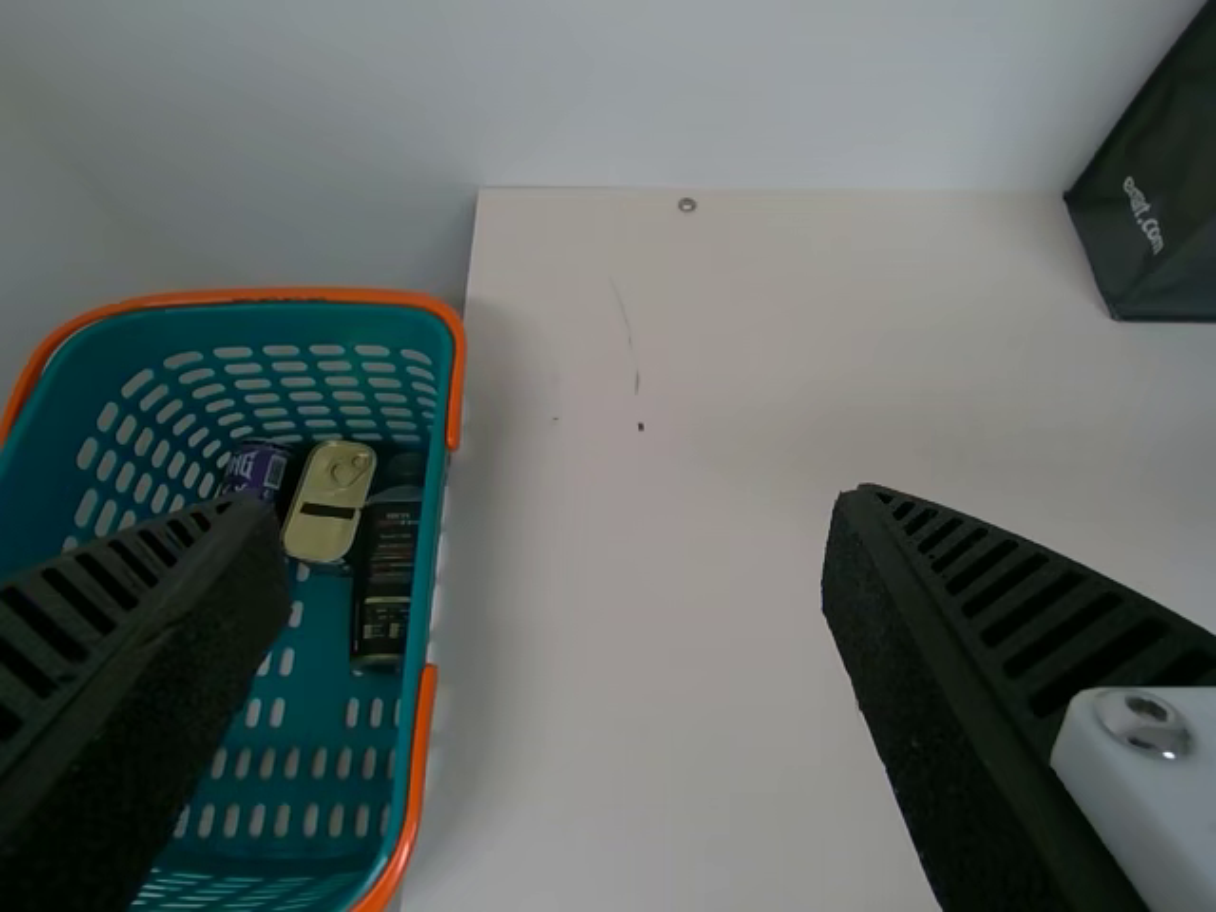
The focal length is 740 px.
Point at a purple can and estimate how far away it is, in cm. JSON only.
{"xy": [255, 470], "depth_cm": 58.0}
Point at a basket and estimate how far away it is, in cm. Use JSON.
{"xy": [133, 403], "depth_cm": 52.1}
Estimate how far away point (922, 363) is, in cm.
53.2
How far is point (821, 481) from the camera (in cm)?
48.9
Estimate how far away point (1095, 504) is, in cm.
48.1
